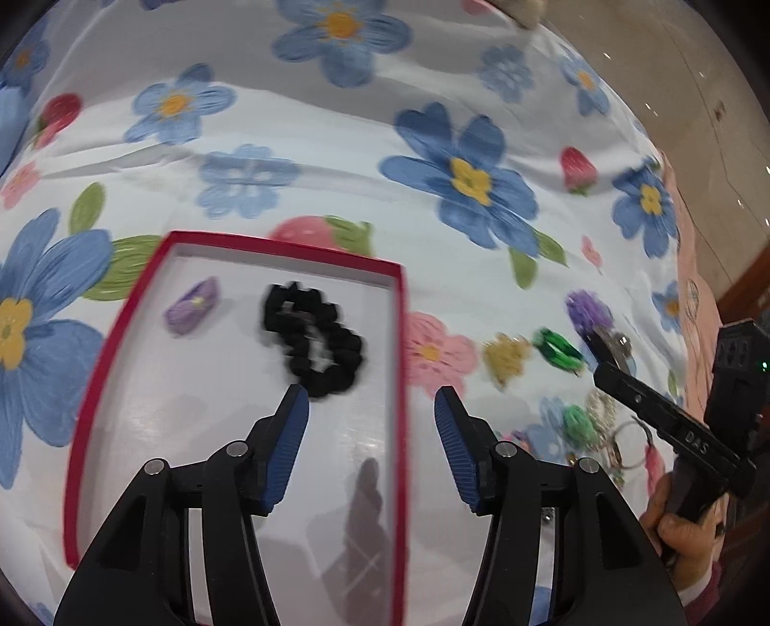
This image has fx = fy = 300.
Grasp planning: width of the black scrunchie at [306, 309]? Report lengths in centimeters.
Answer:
4.6 centimeters.
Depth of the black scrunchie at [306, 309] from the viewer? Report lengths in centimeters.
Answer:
20.8 centimeters.
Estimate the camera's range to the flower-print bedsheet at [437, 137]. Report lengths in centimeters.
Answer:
37.4 centimeters.
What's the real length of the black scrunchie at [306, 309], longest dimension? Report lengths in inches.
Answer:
3.6 inches.
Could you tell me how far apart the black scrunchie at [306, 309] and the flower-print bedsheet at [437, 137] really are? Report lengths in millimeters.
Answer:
340 millimeters.
